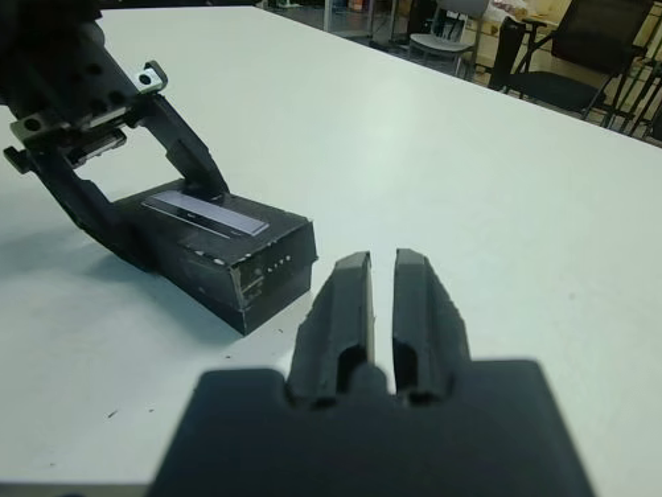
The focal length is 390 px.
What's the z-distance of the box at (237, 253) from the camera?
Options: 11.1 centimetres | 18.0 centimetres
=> 18.0 centimetres
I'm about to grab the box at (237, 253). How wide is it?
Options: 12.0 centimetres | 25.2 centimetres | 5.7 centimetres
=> 5.7 centimetres
